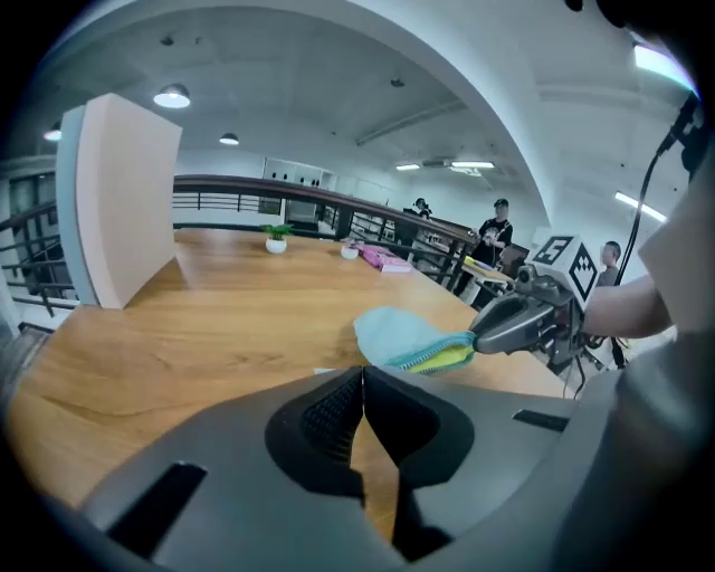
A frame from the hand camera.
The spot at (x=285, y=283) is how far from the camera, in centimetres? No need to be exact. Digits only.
35

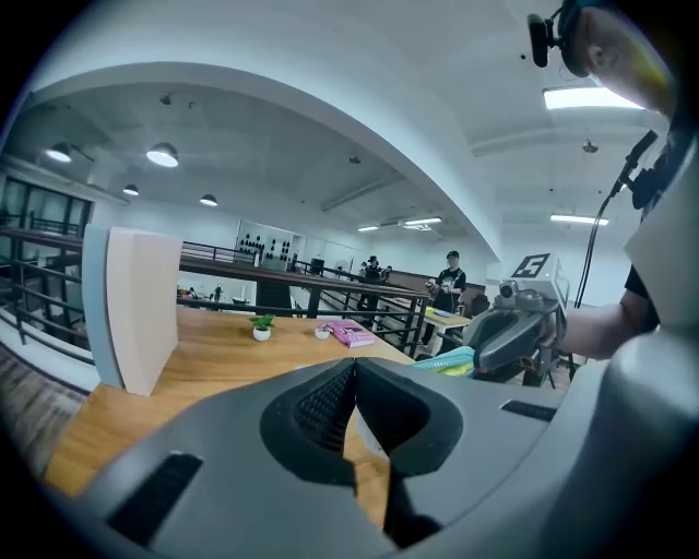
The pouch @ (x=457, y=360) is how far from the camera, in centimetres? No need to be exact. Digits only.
14

